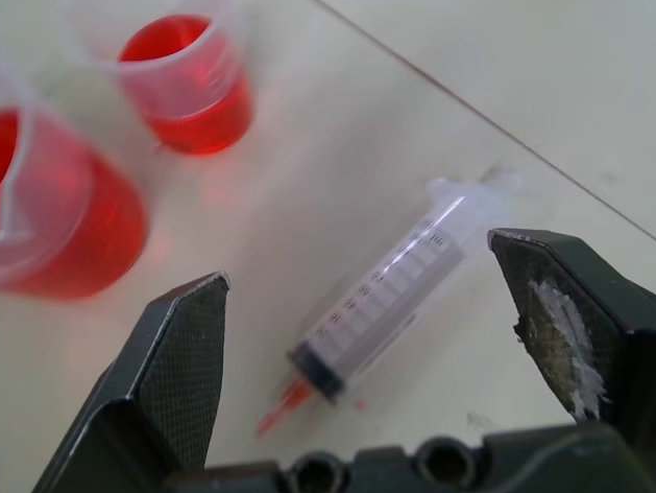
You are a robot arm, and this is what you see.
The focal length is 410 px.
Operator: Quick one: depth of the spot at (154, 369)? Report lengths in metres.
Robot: 0.064 metres
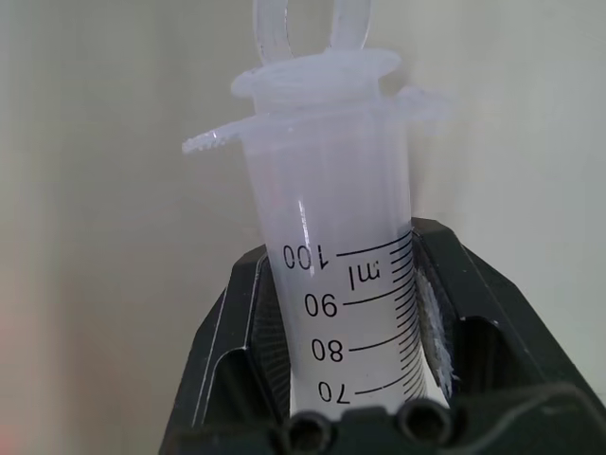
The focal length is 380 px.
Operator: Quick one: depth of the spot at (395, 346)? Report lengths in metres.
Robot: 0.080 metres
